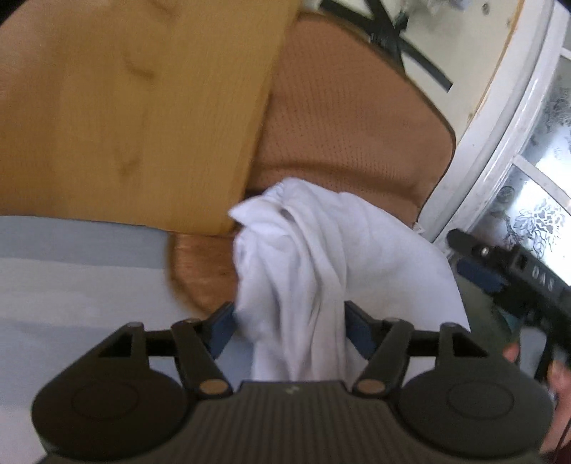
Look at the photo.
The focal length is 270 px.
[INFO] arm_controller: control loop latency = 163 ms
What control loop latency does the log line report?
The log line reports a control loop latency of 163 ms.

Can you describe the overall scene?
A black gripper reaches toward a crumpled, soft-looking white item on a grey-blue surface. Behind it are a tan panel and a brown textured object with a rounded edge. On the right, a hand is near a dark device, with a bright window beyond.

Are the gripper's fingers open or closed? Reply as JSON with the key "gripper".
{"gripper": "open"}

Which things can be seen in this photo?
There is a black gripper, a white cloth-like item, a brown textured cushion-like object, a tan panel, a grey-blue surface, a window and part of a person's hand.

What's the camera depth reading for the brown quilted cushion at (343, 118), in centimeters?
Around 26.2 cm.

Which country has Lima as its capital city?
Lima is the capital of Peru.

